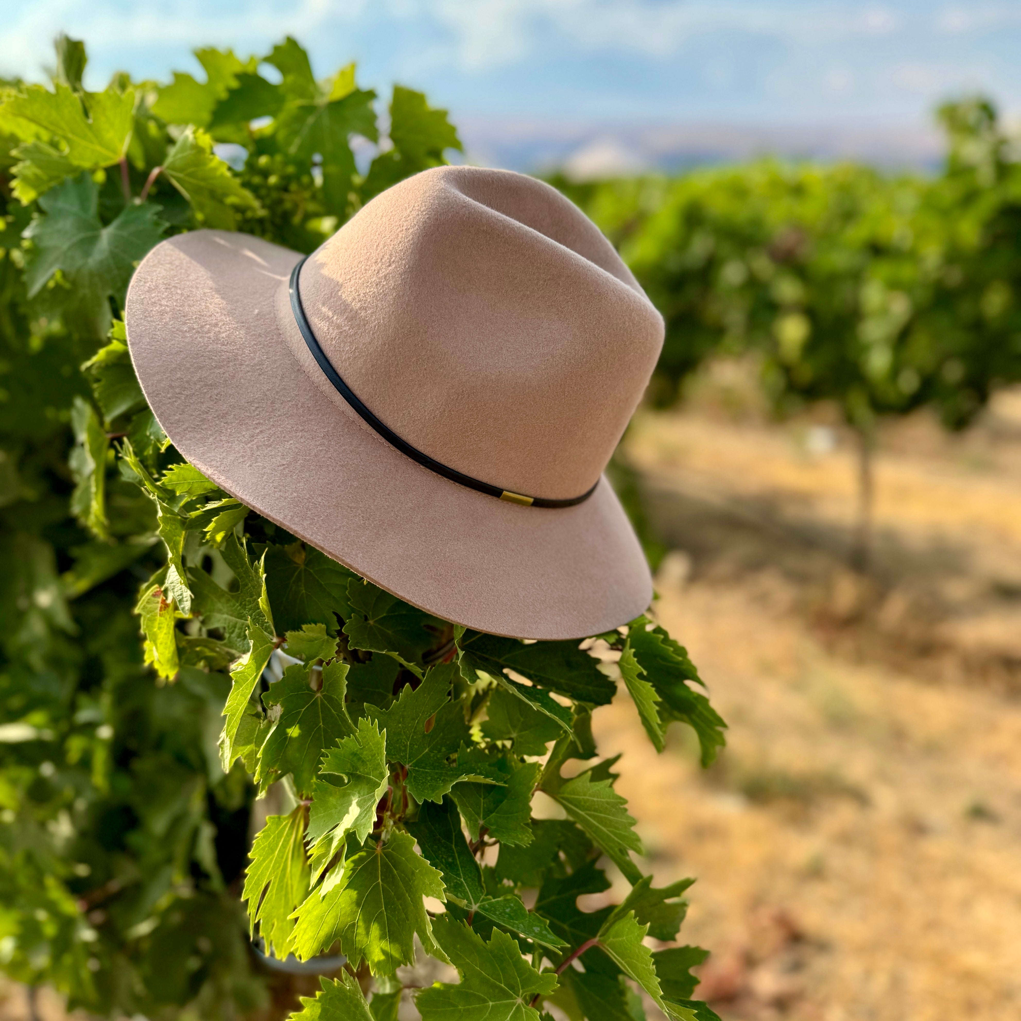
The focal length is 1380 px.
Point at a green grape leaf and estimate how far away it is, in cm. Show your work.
Pixel: (350, 792)
Edges: (316, 876), (373, 725)
Size in pixels = sqrt((373 - 316)**2 + (876 - 725)**2) = 161 px
True size ~ 8.2 cm
Distance from the camera = focal length * true size / size in pixels = 1380 * 8.2 / 161 = 70.3 cm
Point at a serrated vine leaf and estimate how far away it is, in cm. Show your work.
Pixel: (469, 874)
Edges: (420, 811), (544, 945)
Size in pixels = sqrt((544 - 420)**2 + (945 - 811)**2) = 183 px
True size ~ 9.7 cm
Distance from the camera = focal length * true size / size in pixels = 1380 * 9.7 / 183 = 73.1 cm
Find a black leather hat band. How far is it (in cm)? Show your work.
Pixel: (394, 436)
Edges: (290, 289), (569, 507)
Size in pixels = sqrt((569 - 290)**2 + (507 - 289)**2) = 354 px
True size ~ 20.3 cm
Distance from the camera = focal length * true size / size in pixels = 1380 * 20.3 / 354 = 79.1 cm
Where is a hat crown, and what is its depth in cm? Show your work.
Pixel: (486, 326)
Edges: (345, 225), (624, 427)
Size in pixels = sqrt((624 - 345)**2 + (427 - 225)**2) = 344 px
True size ~ 19.7 cm
Distance from the camera = focal length * true size / size in pixels = 1380 * 19.7 / 344 = 79.0 cm
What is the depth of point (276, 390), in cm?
79.2
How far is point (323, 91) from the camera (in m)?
1.01
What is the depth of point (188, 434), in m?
0.75
